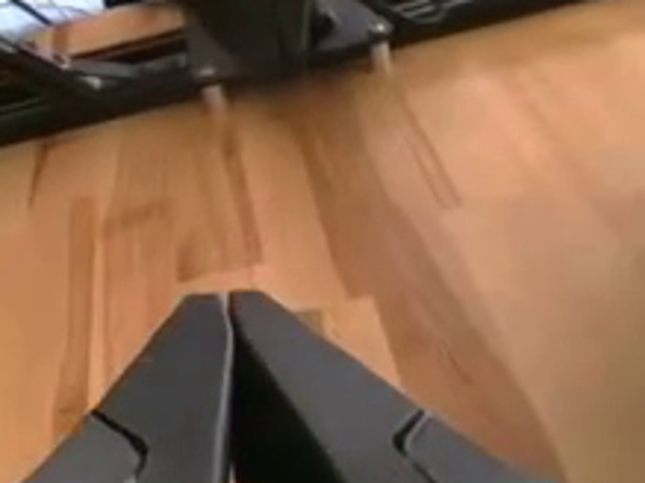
When you look at this picture and think about how far things are from the camera, which would you say is nearer, the point at [281, 198] or the point at [519, 325]? Use a full sentence.
Looking at the point at [281, 198] and the point at [519, 325], what sits nearer the lens is the point at [519, 325].

Would the point at [86, 313] be more than 80 cm from the camera in this shot?
no

Estimate the distance between the camera and the point at [101, 375]. Round it. Use a full sentence.
Relative to the camera, the point at [101, 375] sits at a depth of 43 cm.

Seen from the camera, which is farther off, the point at [269, 413] or the point at [628, 466]? Use a full sentence.
Comparing the point at [628, 466] and the point at [269, 413], the more distant object is the point at [628, 466].

Between the point at [101, 375] and the point at [519, 325], what's the distance? Round it. Use a full sentence.
The distance from the point at [101, 375] to the point at [519, 325] is 18 cm.

Is the point at [19, 390] nearer than 60 cm to the camera or not?
yes

Straight-line distance, the point at [86, 313] to the point at [19, 390]? Round it. Use a full sentence.
Taking depth into account, the point at [86, 313] and the point at [19, 390] are 5 cm apart.

